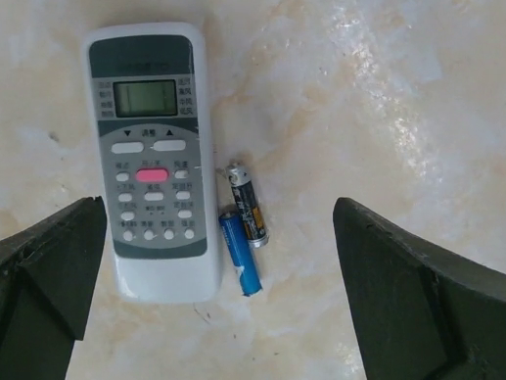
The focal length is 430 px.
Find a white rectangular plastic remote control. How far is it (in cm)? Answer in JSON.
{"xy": [145, 69], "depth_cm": 18.0}
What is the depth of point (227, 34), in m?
0.191
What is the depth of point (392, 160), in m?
0.201
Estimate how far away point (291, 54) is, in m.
0.191
